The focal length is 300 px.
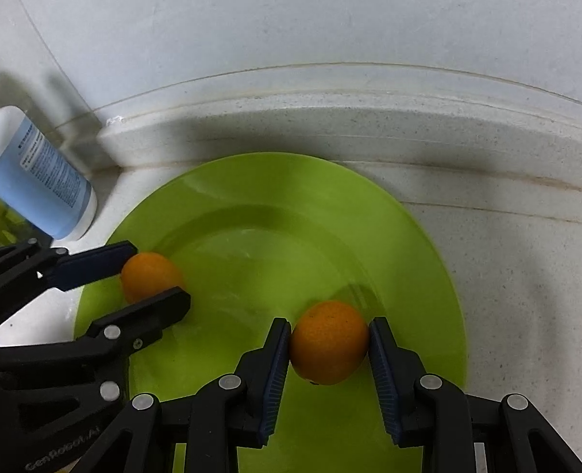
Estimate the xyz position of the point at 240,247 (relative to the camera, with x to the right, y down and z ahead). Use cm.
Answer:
(-2.8, 0.6, 16.5)

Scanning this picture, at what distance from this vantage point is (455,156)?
0.154m

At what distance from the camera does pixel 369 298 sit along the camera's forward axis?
13.0 centimetres

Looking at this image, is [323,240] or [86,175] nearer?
[323,240]

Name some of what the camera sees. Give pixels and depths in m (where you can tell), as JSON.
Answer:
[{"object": "green plate", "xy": [248, 213], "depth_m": 0.168}, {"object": "pale blue bottle", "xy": [31, 175]}, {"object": "orange", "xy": [149, 274], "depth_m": 0.145}]

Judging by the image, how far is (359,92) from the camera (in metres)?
0.145

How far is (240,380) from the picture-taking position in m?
0.077

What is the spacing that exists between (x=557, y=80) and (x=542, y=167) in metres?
0.060

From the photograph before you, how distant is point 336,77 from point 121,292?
178mm

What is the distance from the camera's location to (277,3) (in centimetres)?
11.1

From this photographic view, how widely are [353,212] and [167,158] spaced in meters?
0.159

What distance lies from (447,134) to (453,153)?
16 millimetres

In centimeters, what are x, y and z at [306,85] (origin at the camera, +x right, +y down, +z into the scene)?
(0.7, -8.5, 15.2)

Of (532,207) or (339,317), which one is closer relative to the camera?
(339,317)

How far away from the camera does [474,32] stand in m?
0.096

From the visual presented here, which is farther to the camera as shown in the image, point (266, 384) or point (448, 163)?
point (448, 163)

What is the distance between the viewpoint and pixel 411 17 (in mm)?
102

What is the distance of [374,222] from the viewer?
138mm
